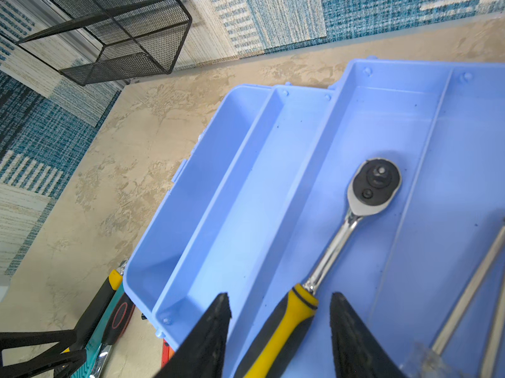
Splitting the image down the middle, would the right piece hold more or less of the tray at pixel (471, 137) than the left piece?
more
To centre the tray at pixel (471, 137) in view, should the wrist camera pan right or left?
right
